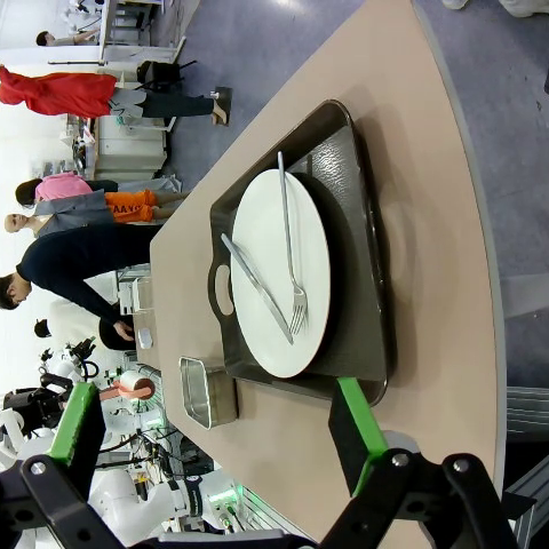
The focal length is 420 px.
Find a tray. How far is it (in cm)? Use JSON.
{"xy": [323, 149], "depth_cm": 42.6}
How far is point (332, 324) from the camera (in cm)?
43.7
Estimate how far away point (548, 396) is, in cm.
72.4
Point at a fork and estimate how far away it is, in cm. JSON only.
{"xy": [300, 297], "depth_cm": 47.0}
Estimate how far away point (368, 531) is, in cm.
7.7
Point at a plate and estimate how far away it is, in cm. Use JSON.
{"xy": [260, 217], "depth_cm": 54.4}
